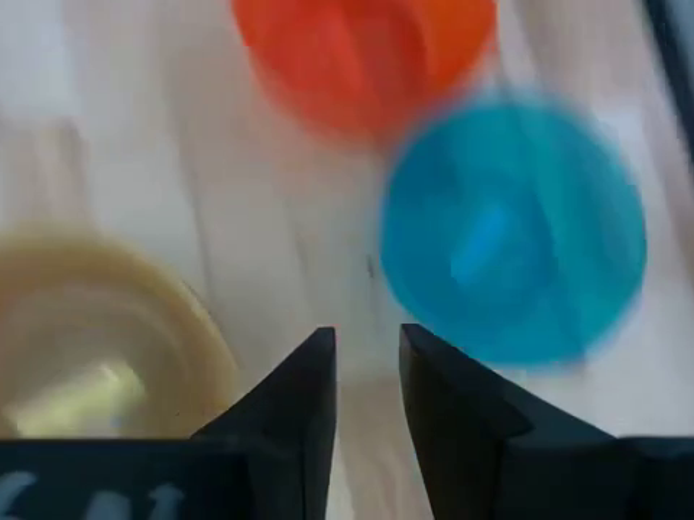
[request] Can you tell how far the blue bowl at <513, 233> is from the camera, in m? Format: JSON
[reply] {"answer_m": 0.250}
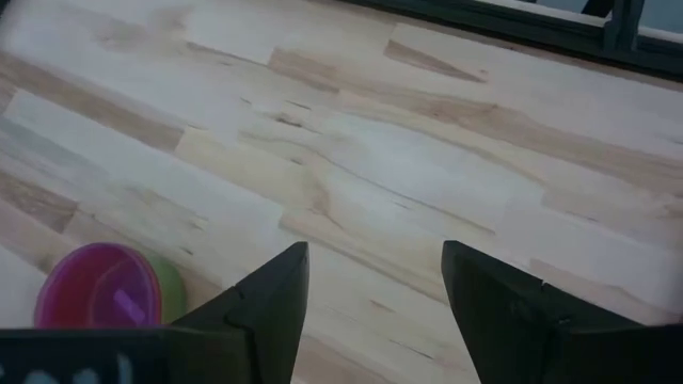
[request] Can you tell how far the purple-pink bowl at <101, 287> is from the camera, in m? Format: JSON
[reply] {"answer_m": 0.331}
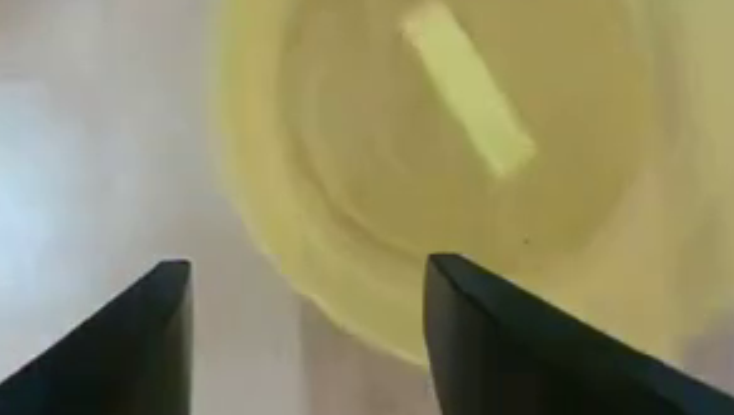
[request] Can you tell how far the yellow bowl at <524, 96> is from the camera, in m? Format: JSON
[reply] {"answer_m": 0.206}
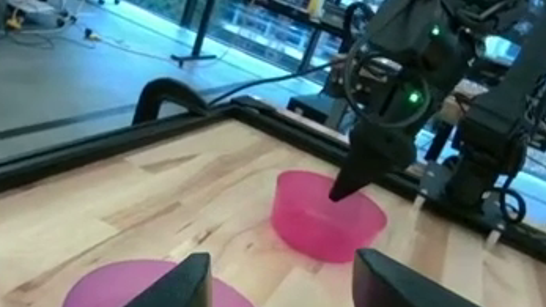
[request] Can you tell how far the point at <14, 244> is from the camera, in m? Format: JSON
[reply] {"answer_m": 0.350}
